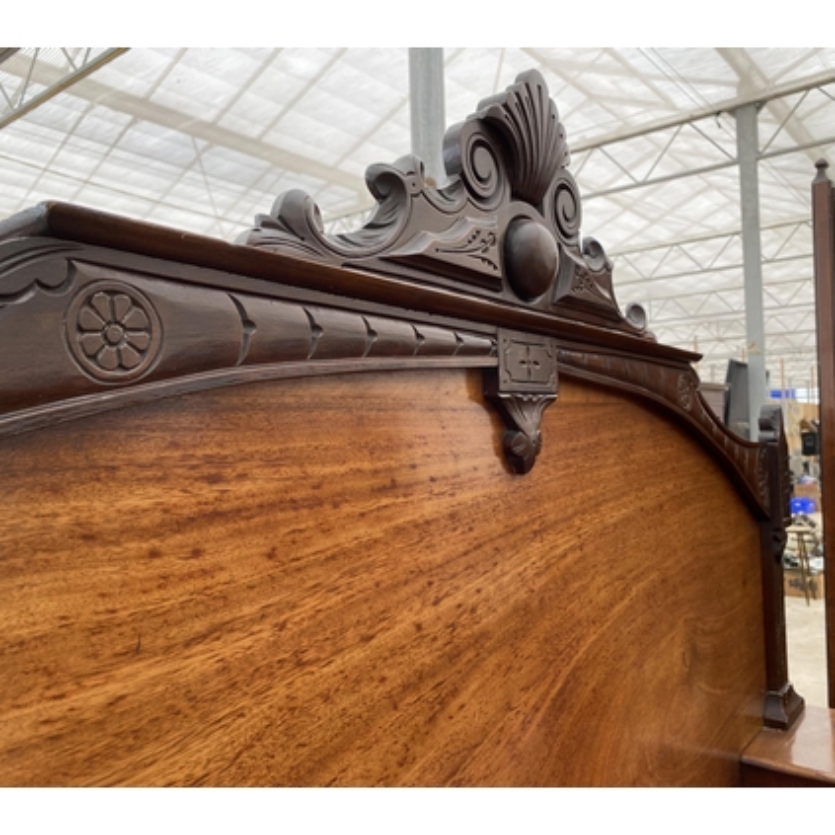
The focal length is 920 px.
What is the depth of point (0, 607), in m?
0.586
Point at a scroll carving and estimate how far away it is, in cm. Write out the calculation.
Location: (476, 218)
Opposite edges: (259, 218), (579, 218)
Span in pixels = 579 - 259 = 320 px
Real span ≈ 32.4 cm
Distance = focal length * real span / span in pixels = 920 * 32.4 / 320 = 93.2 cm
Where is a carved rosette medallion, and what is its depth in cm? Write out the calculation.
Location: (113, 332)
Opposite edges: (87, 287), (137, 378)
Span in pixels = sqrt((137 - 87)^2 + (378 - 287)^2) = 104 px
Real span ≈ 6.9 cm
Distance = focal length * real span / span in pixels = 920 * 6.9 / 104 = 61.0 cm
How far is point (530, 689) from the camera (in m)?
0.919
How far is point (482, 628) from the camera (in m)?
0.871
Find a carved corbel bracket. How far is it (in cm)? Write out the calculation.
Location: (524, 393)
Opposite edges: (520, 472), (526, 334)
Span in pixels = sqrt((526 - 520)^2 + (472 - 334)^2) = 138 px
Real span ≈ 13.7 cm
Distance = focal length * real span / span in pixels = 920 * 13.7 / 138 = 91.3 cm
